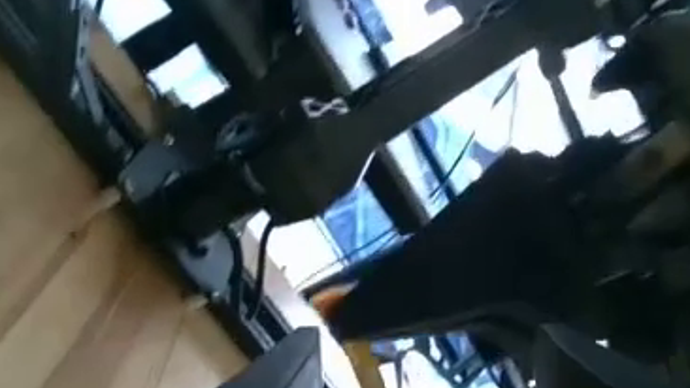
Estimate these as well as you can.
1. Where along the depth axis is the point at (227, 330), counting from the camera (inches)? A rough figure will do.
21in
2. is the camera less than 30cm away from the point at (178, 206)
nope
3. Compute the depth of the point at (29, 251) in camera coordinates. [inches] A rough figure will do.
15in
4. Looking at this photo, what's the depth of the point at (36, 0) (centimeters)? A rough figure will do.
47cm
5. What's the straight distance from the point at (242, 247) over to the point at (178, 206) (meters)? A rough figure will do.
0.07m
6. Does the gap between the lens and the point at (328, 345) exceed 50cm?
yep
